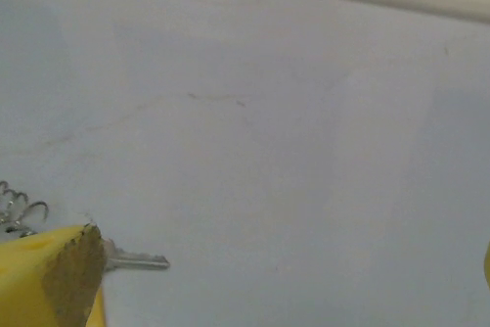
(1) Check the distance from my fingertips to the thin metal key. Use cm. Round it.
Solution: 16
